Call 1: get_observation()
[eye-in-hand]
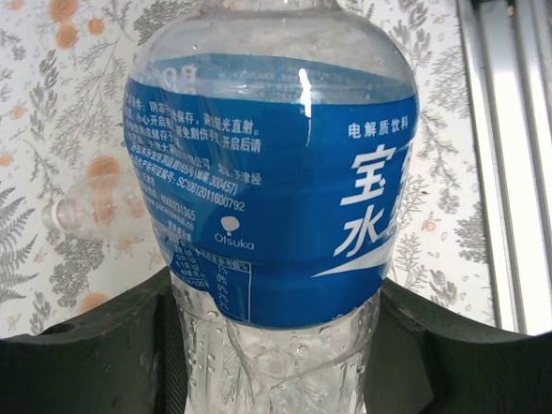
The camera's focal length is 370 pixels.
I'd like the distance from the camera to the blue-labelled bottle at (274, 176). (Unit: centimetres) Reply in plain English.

The depth is 5.8 centimetres.

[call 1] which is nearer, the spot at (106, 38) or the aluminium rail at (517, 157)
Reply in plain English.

The aluminium rail at (517, 157) is closest.

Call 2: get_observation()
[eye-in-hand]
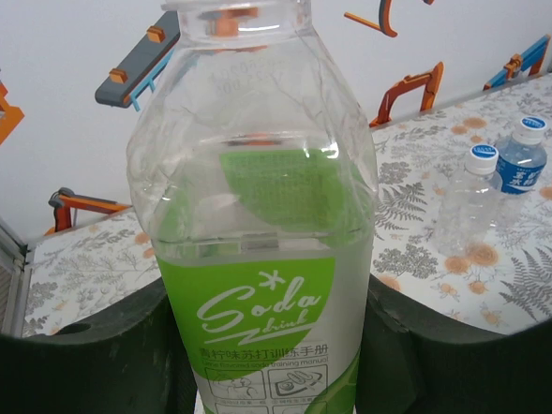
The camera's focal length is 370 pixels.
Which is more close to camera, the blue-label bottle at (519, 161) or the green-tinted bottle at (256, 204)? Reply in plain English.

The green-tinted bottle is the nearer one.

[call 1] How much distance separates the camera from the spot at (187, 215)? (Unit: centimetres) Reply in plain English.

It's roughly 6.8 centimetres from the lens.

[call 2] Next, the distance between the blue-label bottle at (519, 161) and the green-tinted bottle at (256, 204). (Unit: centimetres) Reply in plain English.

My estimate is 48.9 centimetres.

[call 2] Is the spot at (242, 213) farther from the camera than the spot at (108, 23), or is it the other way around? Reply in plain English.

The farther one is the spot at (108, 23).

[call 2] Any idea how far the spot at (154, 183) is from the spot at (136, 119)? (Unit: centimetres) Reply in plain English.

It's about 58.2 centimetres.

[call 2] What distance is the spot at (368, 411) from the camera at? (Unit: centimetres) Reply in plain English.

Estimated at 9.7 centimetres.

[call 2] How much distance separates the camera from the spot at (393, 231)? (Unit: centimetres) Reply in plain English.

The depth is 55.2 centimetres.

